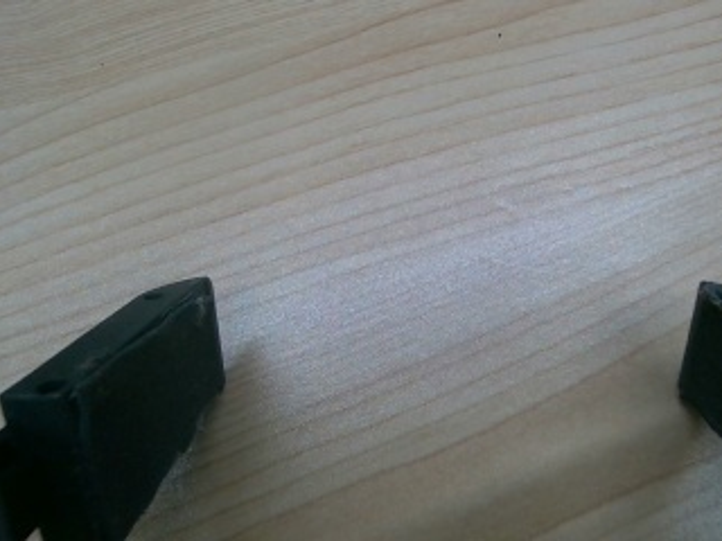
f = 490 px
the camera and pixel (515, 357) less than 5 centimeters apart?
no

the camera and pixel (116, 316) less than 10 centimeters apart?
yes

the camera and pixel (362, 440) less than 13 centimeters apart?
yes

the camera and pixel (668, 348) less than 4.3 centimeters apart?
no

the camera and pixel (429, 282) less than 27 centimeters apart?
yes

